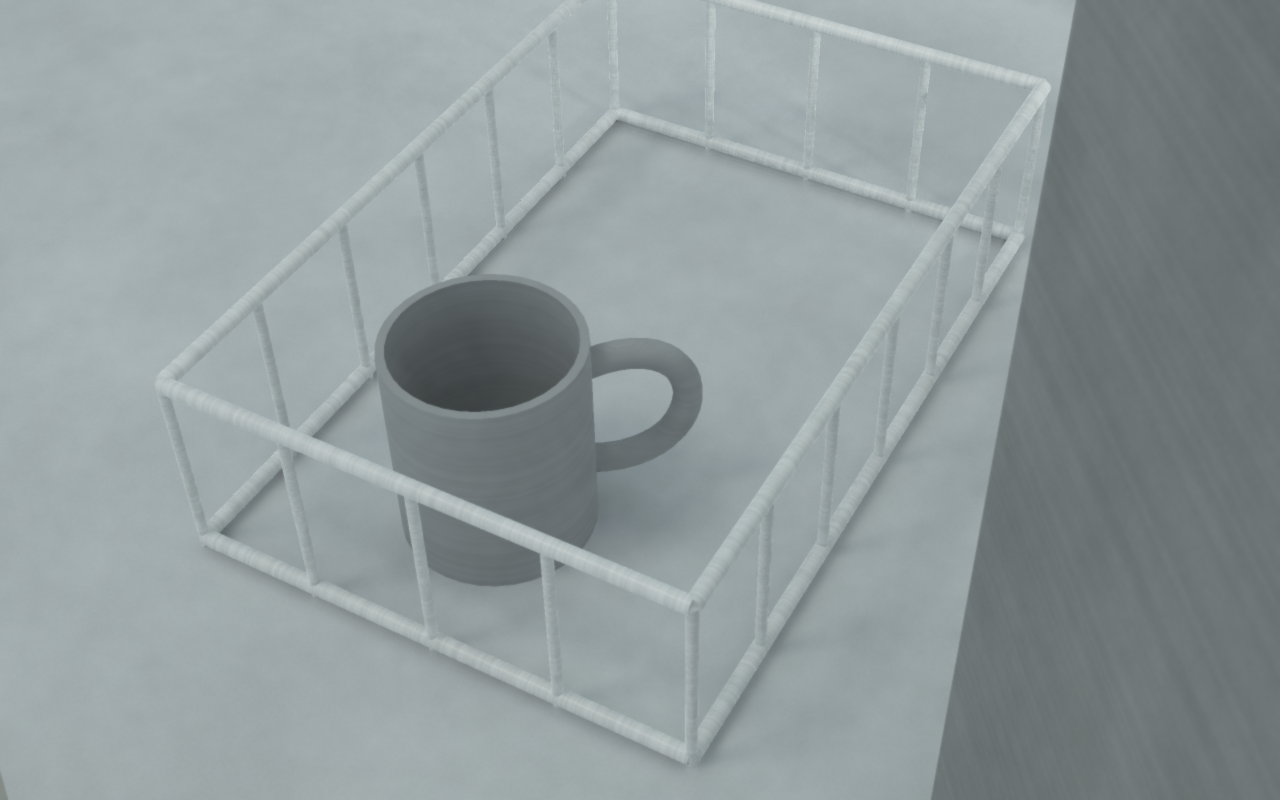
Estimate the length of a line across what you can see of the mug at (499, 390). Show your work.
Actual span: about 10.3 cm
Edge pixels: (376, 339), (657, 455)
Span in pixels = sqrt((657 - 376)^2 + (455 - 339)^2) = 304 px
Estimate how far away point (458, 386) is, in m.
0.58
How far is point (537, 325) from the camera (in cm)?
56.2
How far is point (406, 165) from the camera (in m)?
0.60
